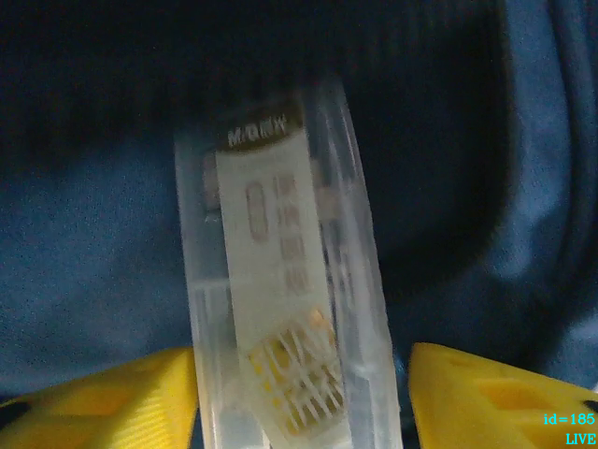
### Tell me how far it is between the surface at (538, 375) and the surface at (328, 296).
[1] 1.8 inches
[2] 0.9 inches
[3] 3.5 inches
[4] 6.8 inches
1

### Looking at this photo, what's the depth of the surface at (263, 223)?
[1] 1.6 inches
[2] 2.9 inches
2

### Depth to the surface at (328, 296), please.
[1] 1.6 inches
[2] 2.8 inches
2

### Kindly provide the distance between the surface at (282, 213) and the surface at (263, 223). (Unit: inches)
0.2 inches

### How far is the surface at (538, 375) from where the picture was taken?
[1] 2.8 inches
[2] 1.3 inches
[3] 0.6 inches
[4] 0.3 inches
1

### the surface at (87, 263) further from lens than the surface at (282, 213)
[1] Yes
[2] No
1

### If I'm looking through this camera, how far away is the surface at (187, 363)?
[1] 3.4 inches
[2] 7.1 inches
1

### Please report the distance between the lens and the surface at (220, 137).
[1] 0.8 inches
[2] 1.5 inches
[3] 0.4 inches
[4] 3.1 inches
4

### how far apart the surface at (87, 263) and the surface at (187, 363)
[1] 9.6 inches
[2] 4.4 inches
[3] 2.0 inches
3

